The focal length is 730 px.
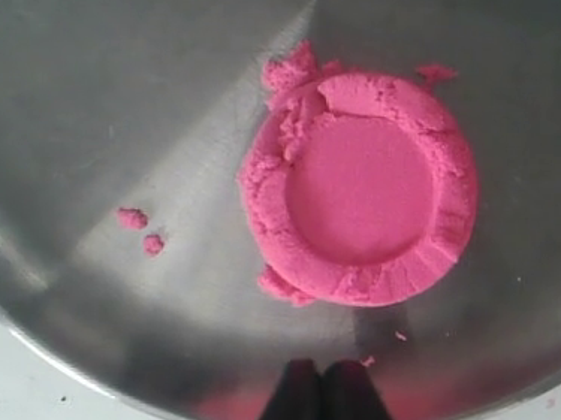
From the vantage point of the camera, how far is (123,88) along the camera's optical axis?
0.716 feet

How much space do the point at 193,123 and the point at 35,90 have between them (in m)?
0.047

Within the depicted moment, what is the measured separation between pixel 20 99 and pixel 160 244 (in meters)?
0.059

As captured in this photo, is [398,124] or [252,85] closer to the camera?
[398,124]

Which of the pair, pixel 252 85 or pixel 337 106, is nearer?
pixel 337 106

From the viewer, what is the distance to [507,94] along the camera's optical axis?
21.1 centimetres

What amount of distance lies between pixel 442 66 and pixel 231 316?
0.316 feet

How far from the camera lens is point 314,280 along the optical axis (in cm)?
19.3

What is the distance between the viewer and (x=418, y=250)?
190 millimetres

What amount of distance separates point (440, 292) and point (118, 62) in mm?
116

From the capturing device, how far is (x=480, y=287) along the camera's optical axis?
8.47 inches

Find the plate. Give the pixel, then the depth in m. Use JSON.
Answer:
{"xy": [15, 73], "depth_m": 0.220}

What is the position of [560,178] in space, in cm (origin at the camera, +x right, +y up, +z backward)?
(8.1, 0.9, -21.1)

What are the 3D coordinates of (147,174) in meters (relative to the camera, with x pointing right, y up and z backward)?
(-0.039, 0.011, -0.220)

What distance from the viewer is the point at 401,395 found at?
21.7 centimetres

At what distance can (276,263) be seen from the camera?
19.3 cm

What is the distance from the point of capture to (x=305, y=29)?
0.700 ft

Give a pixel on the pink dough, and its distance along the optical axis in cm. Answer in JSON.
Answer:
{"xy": [356, 187], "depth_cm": 19.3}
